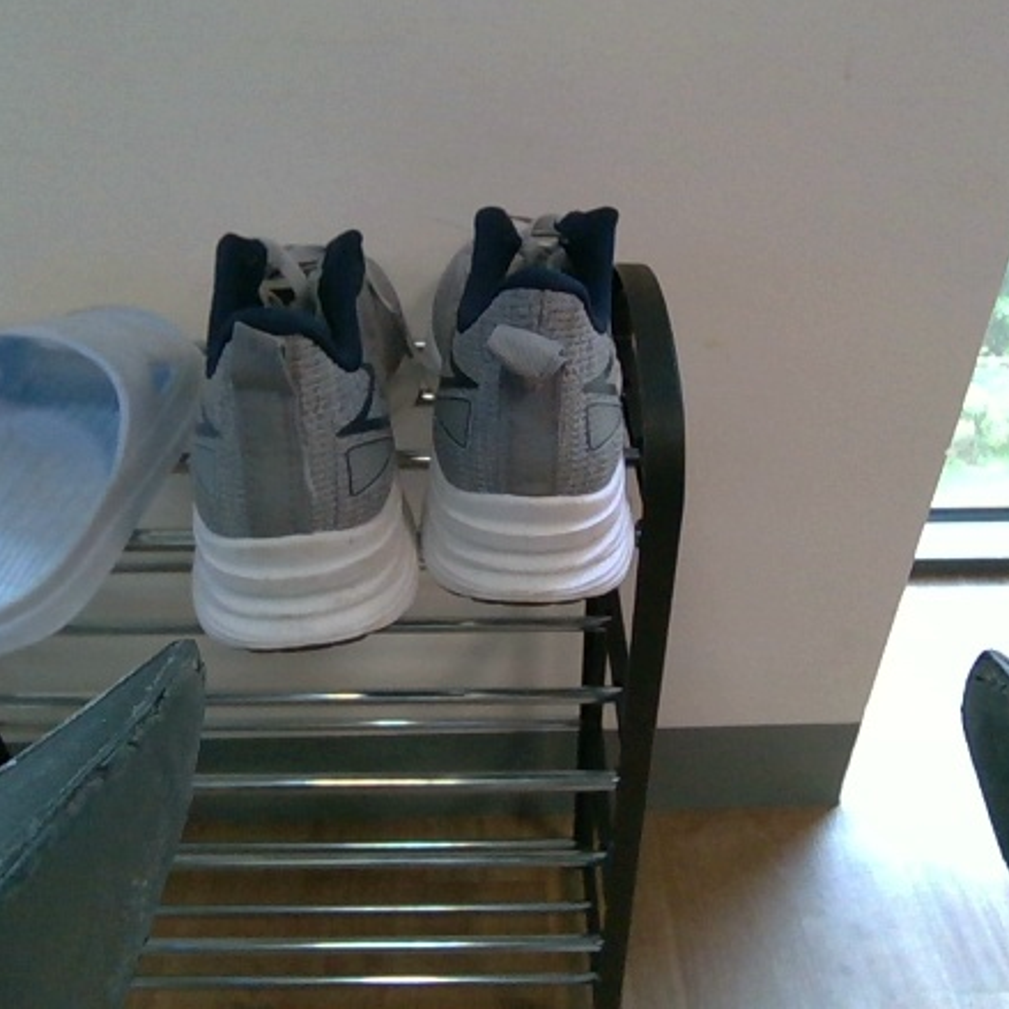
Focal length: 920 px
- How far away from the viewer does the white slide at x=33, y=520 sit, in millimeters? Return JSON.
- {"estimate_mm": 352}
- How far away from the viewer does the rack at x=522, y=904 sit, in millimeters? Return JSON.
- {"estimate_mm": 792}
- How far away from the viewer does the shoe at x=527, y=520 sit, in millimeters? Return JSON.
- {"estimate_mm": 306}
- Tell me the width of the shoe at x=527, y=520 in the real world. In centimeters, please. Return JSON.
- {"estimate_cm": 6.5}
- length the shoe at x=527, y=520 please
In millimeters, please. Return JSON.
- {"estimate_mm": 129}
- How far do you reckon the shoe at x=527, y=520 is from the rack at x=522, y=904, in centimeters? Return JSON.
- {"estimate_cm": 60.5}
